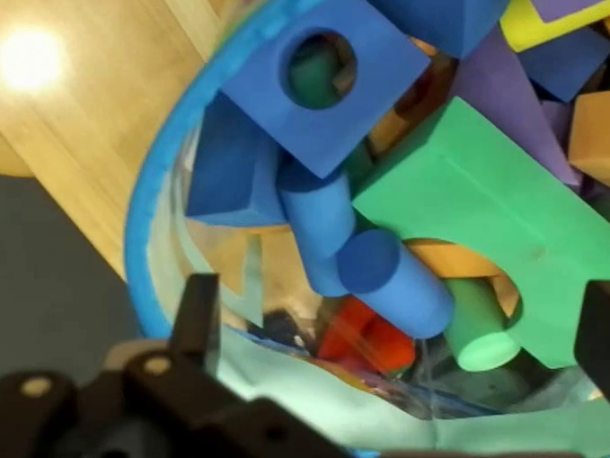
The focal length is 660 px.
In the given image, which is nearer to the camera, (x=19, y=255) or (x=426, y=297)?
(x=426, y=297)

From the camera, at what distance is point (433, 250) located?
35.6 centimetres

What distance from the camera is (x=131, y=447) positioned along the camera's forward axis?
11.1cm

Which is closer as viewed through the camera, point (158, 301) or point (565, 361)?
point (158, 301)

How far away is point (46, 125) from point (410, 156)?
0.33 m

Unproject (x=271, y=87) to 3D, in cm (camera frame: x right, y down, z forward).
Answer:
(-1.6, -6.7, 31.3)

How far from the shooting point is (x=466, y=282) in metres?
0.37

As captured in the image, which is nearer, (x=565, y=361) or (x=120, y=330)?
(x=565, y=361)

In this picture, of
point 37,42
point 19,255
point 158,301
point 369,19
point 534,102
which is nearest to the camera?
point 158,301

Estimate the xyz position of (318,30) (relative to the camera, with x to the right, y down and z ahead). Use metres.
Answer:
(0.006, -0.097, 0.322)

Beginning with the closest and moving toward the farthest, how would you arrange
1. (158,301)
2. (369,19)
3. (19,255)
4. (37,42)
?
1. (158,301)
2. (369,19)
3. (37,42)
4. (19,255)

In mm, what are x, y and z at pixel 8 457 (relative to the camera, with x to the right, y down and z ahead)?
(-40, 31, 88)

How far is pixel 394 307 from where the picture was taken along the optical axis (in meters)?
0.35

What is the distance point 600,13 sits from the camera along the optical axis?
0.31 m

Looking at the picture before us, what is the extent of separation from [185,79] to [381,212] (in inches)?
9.00

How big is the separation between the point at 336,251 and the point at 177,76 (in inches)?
8.65

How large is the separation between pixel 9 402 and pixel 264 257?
28.9cm

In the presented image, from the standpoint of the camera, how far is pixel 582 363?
163 millimetres

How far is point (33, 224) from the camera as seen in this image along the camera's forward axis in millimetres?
1681

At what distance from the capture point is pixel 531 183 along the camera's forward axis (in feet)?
1.04

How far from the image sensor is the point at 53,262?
5.708 feet

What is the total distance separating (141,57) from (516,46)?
279 mm

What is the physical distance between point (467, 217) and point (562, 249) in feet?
0.15
